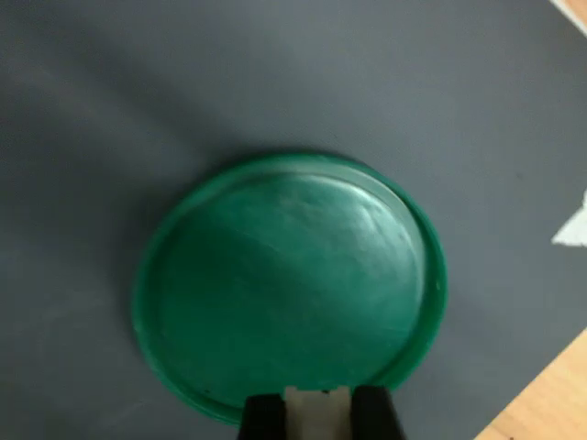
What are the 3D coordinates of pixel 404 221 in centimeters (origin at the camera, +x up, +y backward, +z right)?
(0.0, -15.7, 3.1)

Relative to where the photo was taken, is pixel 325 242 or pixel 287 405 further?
pixel 325 242

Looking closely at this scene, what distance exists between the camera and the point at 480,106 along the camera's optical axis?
151 millimetres

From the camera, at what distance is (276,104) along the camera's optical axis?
0.14m

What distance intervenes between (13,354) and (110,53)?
0.292ft

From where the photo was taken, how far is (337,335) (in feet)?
0.55

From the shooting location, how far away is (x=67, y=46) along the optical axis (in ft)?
0.44

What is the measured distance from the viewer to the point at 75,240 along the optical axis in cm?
15.0

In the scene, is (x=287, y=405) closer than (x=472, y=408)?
Yes

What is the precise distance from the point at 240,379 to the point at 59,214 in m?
0.07

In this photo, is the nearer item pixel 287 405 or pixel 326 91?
pixel 287 405

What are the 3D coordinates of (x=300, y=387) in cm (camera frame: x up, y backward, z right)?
(-5.1, -17.1, 0.2)

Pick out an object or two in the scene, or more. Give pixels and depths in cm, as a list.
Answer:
- white terminal [316, 410]: 10.3 cm
- green lid [288, 284]: 15.9 cm

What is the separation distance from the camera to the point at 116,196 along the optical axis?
0.482 ft

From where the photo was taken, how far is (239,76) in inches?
5.53

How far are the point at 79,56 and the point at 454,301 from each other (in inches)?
4.90

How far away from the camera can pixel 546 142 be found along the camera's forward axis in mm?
157
